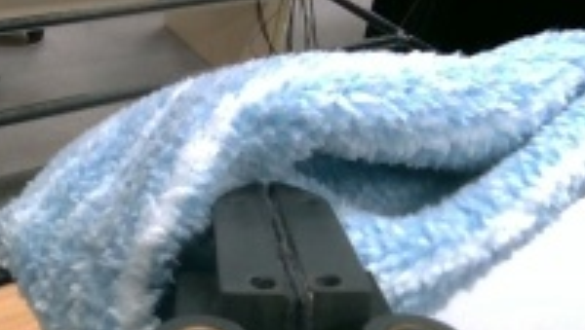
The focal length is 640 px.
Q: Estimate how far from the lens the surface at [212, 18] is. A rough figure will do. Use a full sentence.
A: Relative to the camera, the surface at [212, 18] sits at a depth of 198 cm.
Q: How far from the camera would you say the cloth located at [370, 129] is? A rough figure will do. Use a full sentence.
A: From the lens, the cloth located at [370, 129] is about 13 cm away.
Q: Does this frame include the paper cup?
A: no
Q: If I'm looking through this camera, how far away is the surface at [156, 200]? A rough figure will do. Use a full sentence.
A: The picture puts the surface at [156, 200] at a depth of 10 cm.
